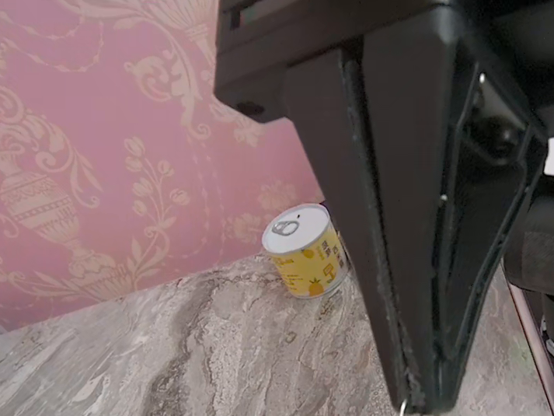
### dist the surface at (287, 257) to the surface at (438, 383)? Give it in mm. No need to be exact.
roughly 434 millimeters

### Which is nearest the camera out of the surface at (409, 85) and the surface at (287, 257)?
the surface at (409, 85)

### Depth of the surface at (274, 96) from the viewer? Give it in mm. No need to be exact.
roughly 147 millimeters

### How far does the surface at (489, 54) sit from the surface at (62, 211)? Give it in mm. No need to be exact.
roughly 716 millimeters

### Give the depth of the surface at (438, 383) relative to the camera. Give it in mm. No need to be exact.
roughly 113 millimeters

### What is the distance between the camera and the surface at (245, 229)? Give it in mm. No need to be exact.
roughly 748 millimeters

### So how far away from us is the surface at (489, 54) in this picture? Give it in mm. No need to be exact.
roughly 111 millimeters

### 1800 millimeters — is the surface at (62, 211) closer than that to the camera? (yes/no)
yes

